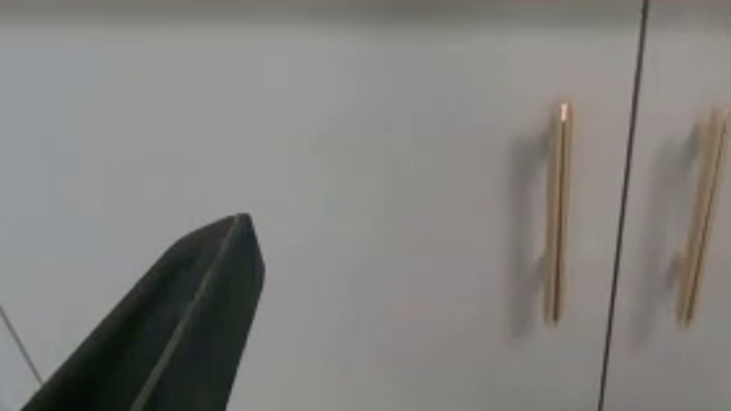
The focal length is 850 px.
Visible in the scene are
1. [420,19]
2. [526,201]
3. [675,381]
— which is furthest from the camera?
[675,381]

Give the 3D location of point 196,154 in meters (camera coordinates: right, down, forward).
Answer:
(-0.084, -0.025, 0.459)

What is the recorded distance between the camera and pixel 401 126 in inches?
16.85

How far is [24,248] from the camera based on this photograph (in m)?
0.533

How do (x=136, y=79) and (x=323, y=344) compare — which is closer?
(x=136, y=79)

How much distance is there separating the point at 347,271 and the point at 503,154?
0.415 feet

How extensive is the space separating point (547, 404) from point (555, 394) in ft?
0.040

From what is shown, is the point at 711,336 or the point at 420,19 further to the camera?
the point at 711,336

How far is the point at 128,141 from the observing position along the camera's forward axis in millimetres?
459

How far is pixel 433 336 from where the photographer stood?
0.539 m

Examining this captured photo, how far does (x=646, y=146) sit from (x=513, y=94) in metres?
0.075

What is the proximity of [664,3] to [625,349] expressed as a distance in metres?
0.245

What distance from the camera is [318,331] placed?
1.804ft

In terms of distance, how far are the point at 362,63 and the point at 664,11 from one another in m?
0.138

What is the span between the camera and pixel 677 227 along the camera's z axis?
453mm

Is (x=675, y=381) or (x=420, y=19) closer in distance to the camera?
(x=420, y=19)

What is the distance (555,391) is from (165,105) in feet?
1.012

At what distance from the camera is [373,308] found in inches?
20.73

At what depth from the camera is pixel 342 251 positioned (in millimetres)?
497

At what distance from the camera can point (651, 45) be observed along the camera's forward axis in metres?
0.379

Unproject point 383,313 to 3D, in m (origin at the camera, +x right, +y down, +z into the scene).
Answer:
(0.012, 0.067, 0.529)

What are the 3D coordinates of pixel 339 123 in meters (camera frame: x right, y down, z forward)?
(-0.011, -0.040, 0.431)

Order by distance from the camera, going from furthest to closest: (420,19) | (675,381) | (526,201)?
(675,381) → (526,201) → (420,19)
